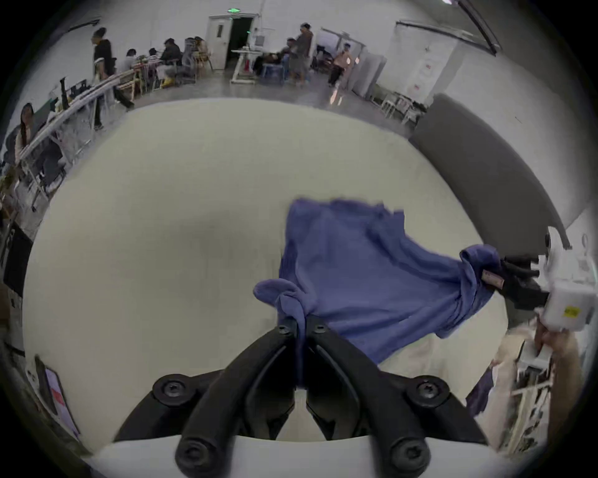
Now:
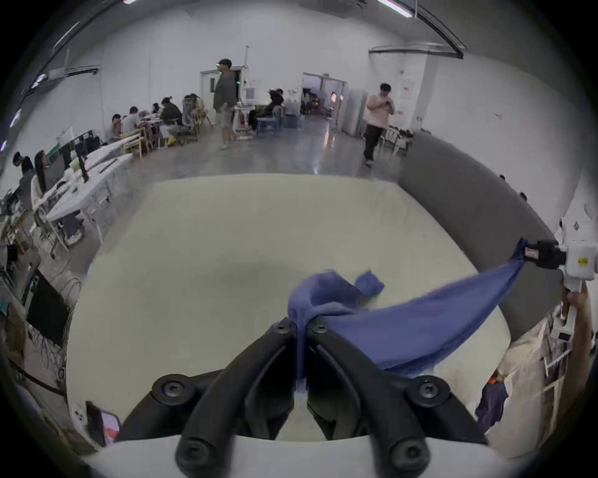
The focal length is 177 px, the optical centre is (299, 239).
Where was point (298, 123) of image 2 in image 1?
[307, 76]
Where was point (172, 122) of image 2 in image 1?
[171, 63]
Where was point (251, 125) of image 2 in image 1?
[256, 71]
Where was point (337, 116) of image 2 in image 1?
[349, 77]
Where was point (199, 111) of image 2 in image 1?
[202, 53]
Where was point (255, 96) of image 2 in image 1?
[264, 44]
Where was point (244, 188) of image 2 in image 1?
[236, 107]
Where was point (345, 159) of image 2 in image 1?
[353, 114]
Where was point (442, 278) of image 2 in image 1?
[454, 241]
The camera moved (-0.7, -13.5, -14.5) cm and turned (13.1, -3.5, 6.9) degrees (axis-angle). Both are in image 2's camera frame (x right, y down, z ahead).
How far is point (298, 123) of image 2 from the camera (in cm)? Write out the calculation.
Match in image 1: (307, 76)
Lens distortion: too large to triangulate
Depth by eye: about 492.4 cm
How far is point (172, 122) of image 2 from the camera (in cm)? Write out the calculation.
Match in image 1: (171, 63)
Lens distortion: too large to triangulate
Depth by eye: about 269.4 cm
